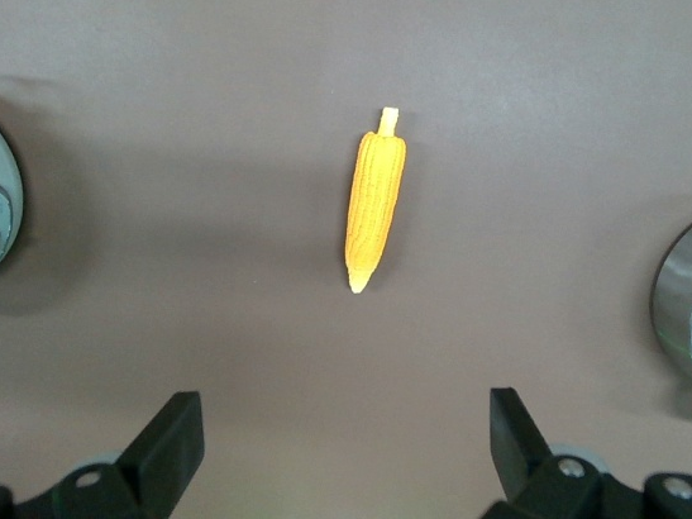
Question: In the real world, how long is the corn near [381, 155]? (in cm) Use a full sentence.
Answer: The estimated length of the corn near [381, 155] is 20.8 cm.

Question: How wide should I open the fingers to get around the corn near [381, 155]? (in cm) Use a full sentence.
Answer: The span of the corn near [381, 155] from edge to edge is 4.7 cm.

